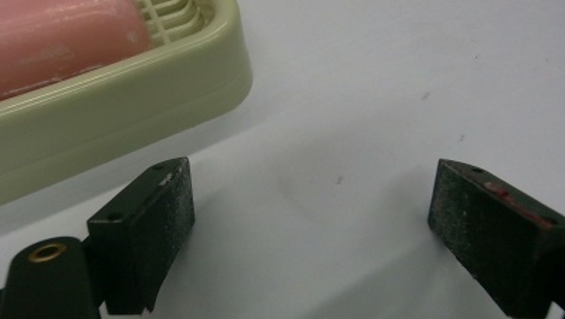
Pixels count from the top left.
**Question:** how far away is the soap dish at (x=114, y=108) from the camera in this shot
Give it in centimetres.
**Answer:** 9.6cm

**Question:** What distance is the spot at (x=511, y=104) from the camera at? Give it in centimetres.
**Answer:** 12.5cm

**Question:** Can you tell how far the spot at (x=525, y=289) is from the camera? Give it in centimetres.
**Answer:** 6.1cm

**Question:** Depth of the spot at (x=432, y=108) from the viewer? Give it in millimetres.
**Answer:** 124mm

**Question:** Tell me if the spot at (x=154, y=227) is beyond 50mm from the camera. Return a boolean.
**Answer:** True

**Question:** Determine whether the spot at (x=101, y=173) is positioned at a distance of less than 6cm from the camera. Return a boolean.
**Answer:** False

